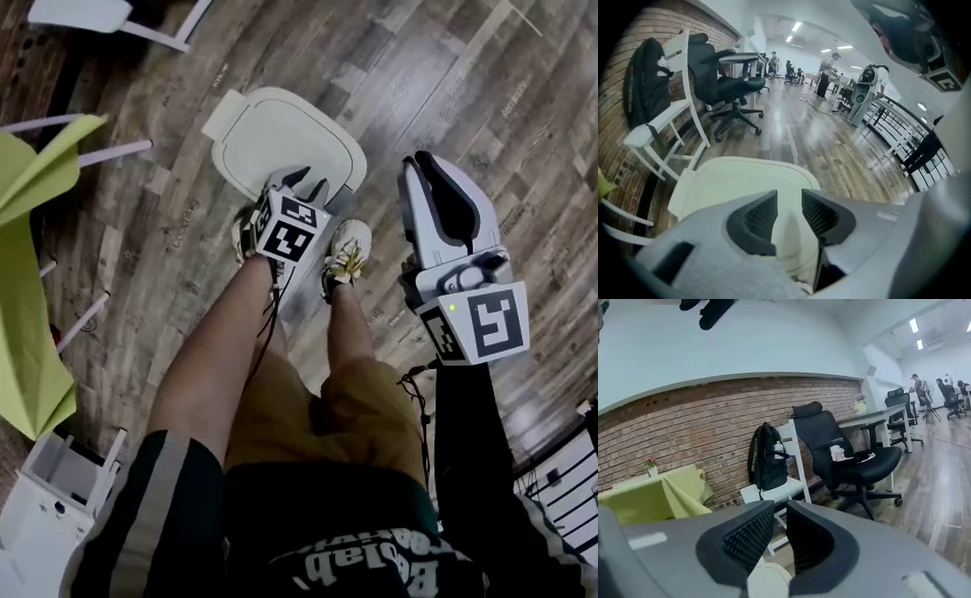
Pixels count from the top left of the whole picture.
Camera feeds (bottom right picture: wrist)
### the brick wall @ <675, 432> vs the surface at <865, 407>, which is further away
The surface at <865, 407>

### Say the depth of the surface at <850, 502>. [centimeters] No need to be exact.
88 centimeters

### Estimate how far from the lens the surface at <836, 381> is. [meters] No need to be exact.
1.78 meters

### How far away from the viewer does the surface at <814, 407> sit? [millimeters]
1263 millimeters

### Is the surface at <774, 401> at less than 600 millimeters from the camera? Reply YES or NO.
NO

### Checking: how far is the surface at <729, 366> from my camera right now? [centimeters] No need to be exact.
93 centimeters

